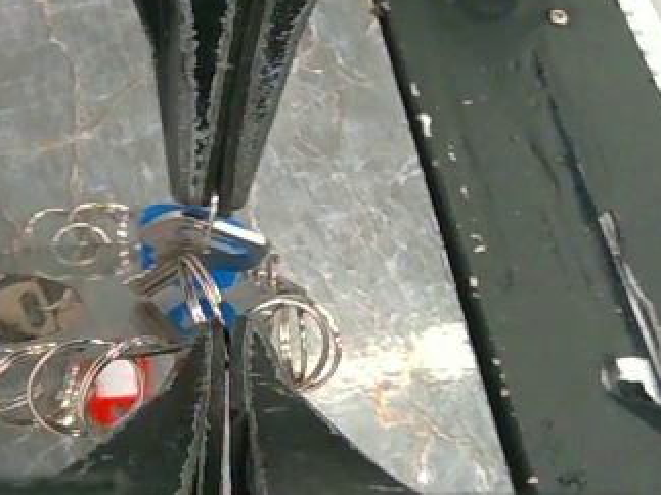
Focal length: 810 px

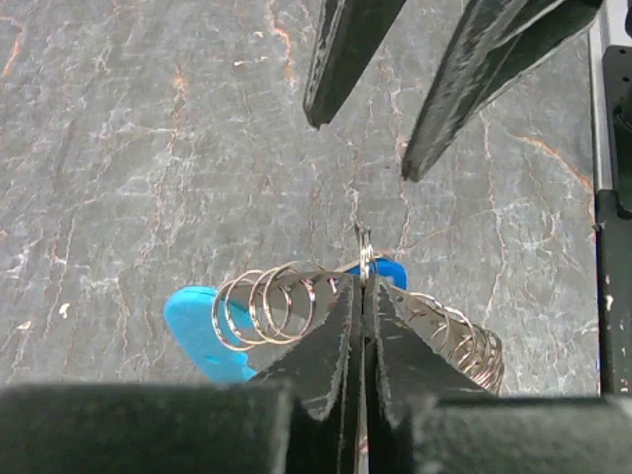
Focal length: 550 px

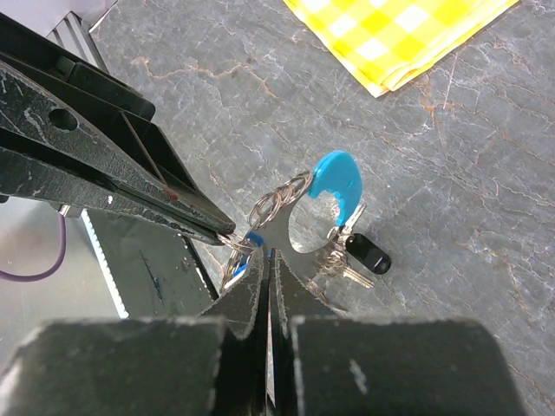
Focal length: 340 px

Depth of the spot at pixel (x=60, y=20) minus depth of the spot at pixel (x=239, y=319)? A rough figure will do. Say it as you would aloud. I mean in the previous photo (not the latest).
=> forty centimetres
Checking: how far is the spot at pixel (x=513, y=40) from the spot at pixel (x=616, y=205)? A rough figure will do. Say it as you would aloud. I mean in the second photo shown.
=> twenty-nine centimetres
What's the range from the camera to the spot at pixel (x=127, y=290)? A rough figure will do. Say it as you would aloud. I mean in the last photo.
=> forty-three centimetres
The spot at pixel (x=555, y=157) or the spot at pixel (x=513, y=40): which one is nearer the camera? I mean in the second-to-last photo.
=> the spot at pixel (x=513, y=40)
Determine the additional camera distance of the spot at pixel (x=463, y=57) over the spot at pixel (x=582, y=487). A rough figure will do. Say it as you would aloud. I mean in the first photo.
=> seven centimetres
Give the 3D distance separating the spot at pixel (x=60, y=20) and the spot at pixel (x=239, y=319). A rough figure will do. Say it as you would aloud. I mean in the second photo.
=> fifty-two centimetres
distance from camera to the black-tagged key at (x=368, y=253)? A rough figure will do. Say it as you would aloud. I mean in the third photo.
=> thirty-two centimetres
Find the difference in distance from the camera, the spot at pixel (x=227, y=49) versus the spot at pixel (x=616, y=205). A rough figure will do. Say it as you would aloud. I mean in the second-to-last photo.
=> fourteen centimetres
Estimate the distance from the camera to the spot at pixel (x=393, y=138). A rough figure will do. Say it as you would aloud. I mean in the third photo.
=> thirty-four centimetres
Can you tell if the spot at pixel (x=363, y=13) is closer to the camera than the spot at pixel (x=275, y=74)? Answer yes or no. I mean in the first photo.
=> no
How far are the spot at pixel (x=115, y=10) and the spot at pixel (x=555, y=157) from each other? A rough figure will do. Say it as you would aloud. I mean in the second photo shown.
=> forty-six centimetres
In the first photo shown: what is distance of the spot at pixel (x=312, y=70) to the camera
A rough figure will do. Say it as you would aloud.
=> thirty-five centimetres
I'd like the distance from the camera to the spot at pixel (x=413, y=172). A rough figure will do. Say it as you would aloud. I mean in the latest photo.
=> thirty-three centimetres
